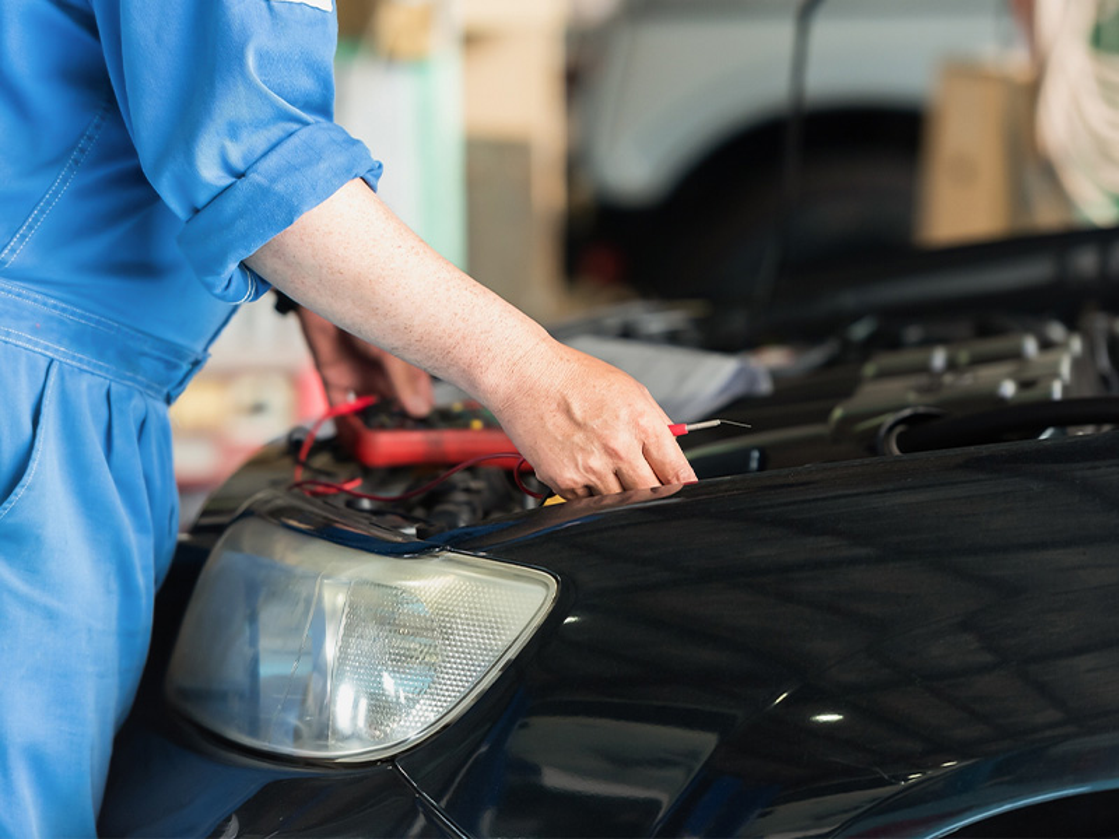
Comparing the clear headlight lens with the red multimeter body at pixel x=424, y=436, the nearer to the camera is the clear headlight lens.
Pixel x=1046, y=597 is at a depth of 102.9 centimetres.
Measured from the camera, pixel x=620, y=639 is 105.0 centimetres away.
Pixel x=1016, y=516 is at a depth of 105.7 centimetres.
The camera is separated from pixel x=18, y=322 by 115.3 centimetres.
